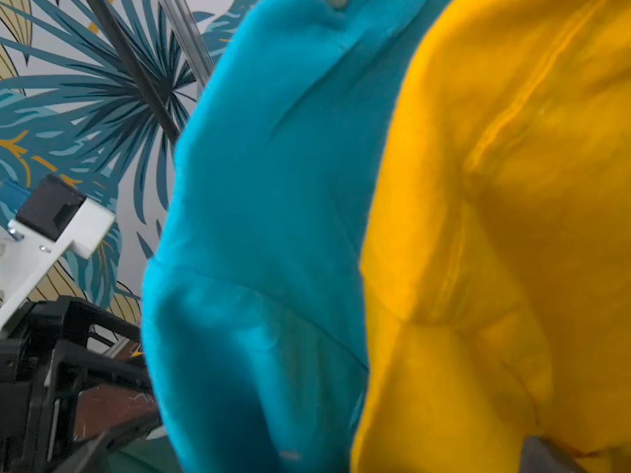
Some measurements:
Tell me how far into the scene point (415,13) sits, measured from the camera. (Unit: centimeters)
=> 13.0 cm
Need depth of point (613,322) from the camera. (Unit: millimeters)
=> 161 mm
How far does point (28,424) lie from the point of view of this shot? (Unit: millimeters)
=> 208 mm
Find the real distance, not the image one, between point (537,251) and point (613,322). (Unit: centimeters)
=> 6.6 cm
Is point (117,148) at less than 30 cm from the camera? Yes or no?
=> No
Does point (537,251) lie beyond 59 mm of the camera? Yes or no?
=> Yes
